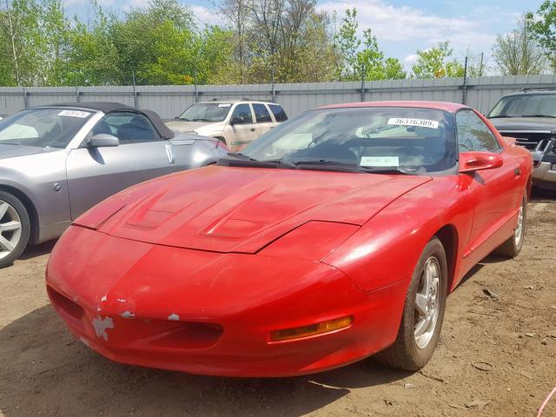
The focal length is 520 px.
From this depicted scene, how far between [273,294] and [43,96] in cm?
2316

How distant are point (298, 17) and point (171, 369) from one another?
110 feet

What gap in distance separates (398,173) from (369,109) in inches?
34.7

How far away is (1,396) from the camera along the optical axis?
2369 millimetres

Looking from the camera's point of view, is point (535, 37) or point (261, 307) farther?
point (535, 37)

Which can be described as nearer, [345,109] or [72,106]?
[345,109]

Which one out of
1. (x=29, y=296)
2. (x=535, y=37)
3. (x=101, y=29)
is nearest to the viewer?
(x=29, y=296)

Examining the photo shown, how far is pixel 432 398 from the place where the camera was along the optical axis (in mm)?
2355

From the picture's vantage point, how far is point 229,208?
2602 mm

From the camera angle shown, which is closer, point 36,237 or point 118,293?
point 118,293

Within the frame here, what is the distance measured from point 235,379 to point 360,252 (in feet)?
3.05

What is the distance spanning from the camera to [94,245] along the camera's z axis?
2.49 metres

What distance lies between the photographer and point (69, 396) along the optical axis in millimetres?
2371

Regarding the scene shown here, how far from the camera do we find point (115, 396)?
7.75ft

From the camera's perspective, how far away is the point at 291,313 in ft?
6.48

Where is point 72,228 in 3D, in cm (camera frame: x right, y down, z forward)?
(-112, 11, 280)

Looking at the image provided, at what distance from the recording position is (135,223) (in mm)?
2605

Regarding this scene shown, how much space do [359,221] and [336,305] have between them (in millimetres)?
444

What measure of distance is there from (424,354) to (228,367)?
1109mm

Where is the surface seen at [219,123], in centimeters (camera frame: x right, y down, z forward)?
(-129, -186, 1130)

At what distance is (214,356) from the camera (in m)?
2.00

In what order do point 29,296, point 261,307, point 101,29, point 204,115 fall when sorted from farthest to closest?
point 101,29, point 204,115, point 29,296, point 261,307

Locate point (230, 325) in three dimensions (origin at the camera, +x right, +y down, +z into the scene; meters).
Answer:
(-0.18, 0.44, 1.95)
